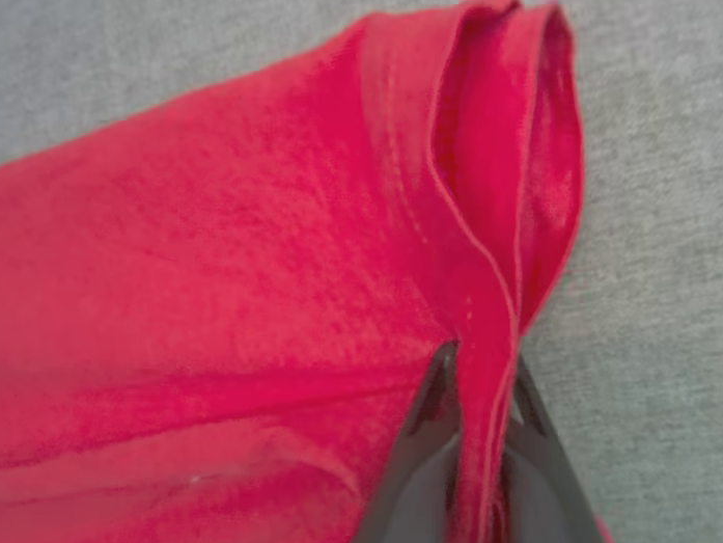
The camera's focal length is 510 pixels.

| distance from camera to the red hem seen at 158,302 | 12.4 cm |
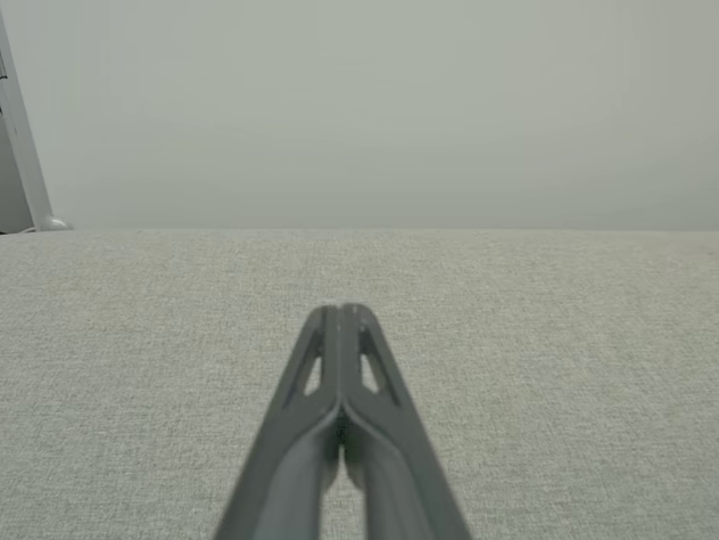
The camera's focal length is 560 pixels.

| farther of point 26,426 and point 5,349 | point 5,349 |
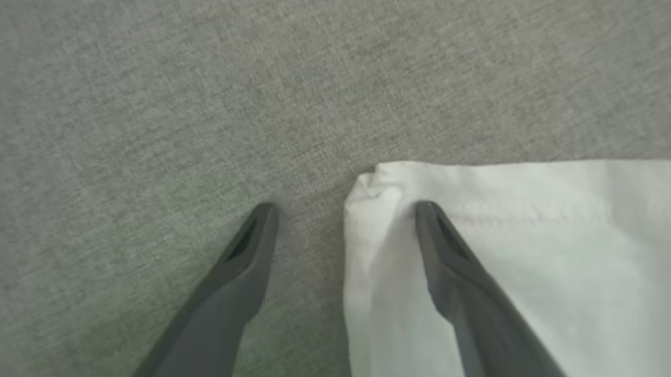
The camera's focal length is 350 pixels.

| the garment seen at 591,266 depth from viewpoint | 9.7 cm |
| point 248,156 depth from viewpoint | 9.0 cm |
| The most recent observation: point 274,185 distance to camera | 9.0 cm |
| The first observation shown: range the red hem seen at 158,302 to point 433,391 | 7.0 cm |
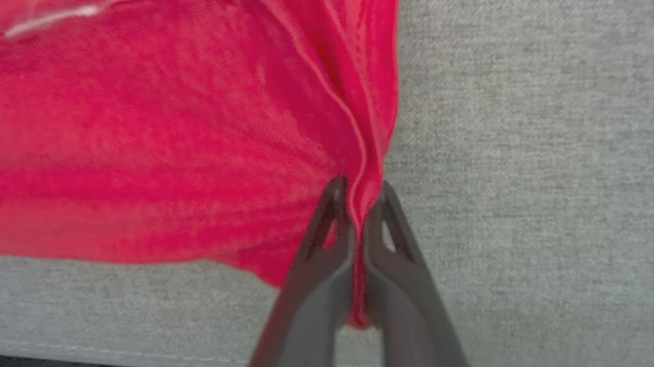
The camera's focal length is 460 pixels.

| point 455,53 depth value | 10.9 cm |
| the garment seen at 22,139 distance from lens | 12.5 cm |
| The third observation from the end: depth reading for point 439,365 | 31.7 cm |
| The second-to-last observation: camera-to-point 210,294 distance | 7.0 cm |
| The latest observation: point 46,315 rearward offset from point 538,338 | 3.2 cm |
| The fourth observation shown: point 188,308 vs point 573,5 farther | point 188,308 |
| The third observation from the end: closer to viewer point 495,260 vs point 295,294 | point 295,294 |
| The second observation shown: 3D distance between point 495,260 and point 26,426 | 33.2 cm |
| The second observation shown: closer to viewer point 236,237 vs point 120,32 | point 236,237 |
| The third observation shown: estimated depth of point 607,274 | 9.7 cm |
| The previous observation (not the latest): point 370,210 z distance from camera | 9.1 cm |
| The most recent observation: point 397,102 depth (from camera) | 11.3 cm |
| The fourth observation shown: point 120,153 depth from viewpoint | 12.1 cm |
